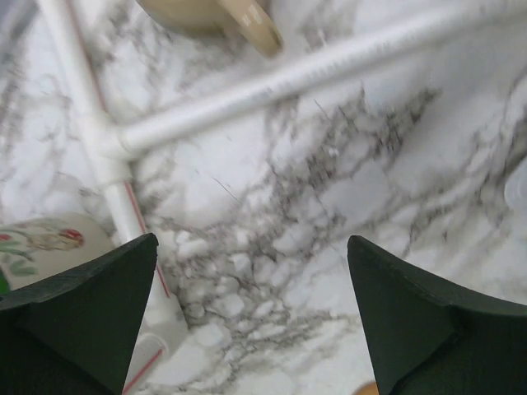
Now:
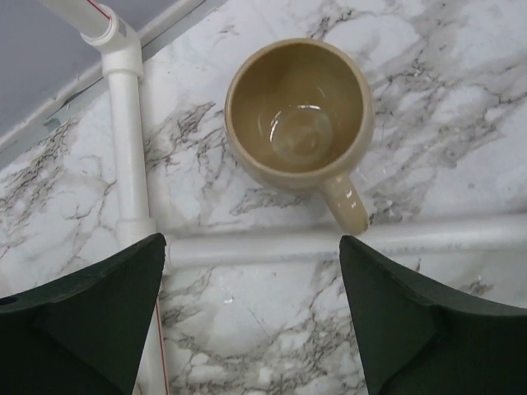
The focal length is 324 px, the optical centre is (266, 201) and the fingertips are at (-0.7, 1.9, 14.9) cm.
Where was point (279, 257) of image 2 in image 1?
[223, 110]
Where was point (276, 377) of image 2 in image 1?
[252, 236]
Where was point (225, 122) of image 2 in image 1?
out of view
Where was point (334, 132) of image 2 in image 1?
out of view
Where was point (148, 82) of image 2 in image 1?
out of view
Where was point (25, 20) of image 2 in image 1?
out of view
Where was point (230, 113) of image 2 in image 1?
out of view
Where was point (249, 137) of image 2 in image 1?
out of view
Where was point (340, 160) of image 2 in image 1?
out of view
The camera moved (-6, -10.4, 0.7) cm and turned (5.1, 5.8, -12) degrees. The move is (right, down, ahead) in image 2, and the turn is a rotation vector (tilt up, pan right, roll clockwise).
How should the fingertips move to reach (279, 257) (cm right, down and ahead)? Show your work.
Same point in image 1: (223, 110)
Lens distortion: small
With the camera's turn undone = (223, 110) rotated by (-5.1, -5.8, 12) degrees = (208, 129)
Disparity in y = 129 - 257 = -128 px
Pixels from centre = 129 - 201 = -72 px
Depth = (focal length · move down - pixels from centre · move ahead) / disparity = (324 · (-10.4) - (-72) · 0.7) / (-128) = (-3369.6 - (-50.4)) / (-128) = -3319.2 / (-128) = 25.9 cm
Right of the camera = (x - centre x) · depth / focal length = (279 - 266) · 25.9 / 324 = 1.0 cm
Down from the camera = (y - centre y) · depth / focal length = (257 - 201) · 25.9 / 324 = 4.5 cm
From the fingertips = (right, down, depth) - fingertips = (1.0, 4.5, 25.9) - (-0.7, 1.9, 14.9) = (1.7, 2.6, 11.0) cm
Would closing now pinch that exact spot? no
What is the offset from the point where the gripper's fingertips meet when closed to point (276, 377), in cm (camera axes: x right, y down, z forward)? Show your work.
Same point in image 1: (252, 236)
Lens distortion: small
With the camera's turn undone = (252, 236) rotated by (-5.1, -5.8, 12) degrees = (208, 259)
Disparity in y = 259 - 377 = -118 px
Pixels from centre = 259 - 201 = 58 px
Depth = (focal length · move down - pixels from centre · move ahead) / disparity = (324 · (-10.4) - 58 · 0.7) / (-118) = (-3369.6 - 40.6) / (-118) = -3410.2 / (-118) = 28.9 cm
Right of the camera = (x - centre x) · depth / focal length = (276 - 266) · 28.9 / 324 = 0.9 cm
Down from the camera = (y - centre y) · depth / focal length = (377 - 201) · 28.9 / 324 = 15.7 cm
From the fingertips = (right, down, depth) - fingertips = (0.9, 15.7, 28.9) - (-0.7, 1.9, 14.9) = (1.6, 13.8, 14.0) cm
Would closing now pinch that exact spot? no
